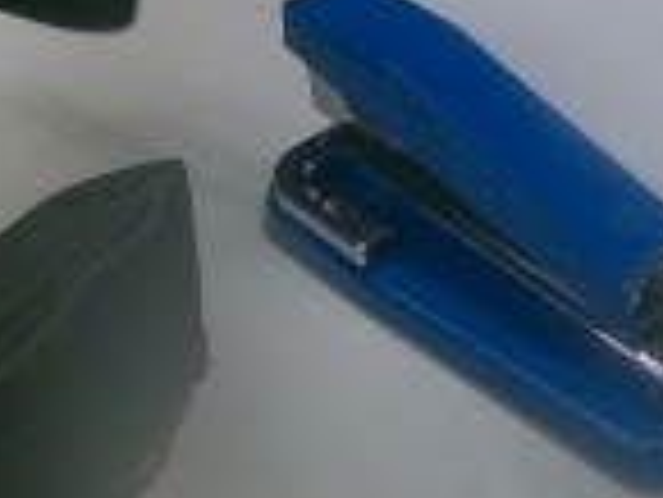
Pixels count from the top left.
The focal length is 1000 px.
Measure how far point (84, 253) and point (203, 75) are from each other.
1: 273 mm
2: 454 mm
1

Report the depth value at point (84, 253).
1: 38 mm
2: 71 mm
2

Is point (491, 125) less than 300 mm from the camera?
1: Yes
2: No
1

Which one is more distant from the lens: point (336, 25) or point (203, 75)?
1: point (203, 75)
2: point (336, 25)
1

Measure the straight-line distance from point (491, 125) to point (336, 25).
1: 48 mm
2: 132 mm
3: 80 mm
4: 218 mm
1

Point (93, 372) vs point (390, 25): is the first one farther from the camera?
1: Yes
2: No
2

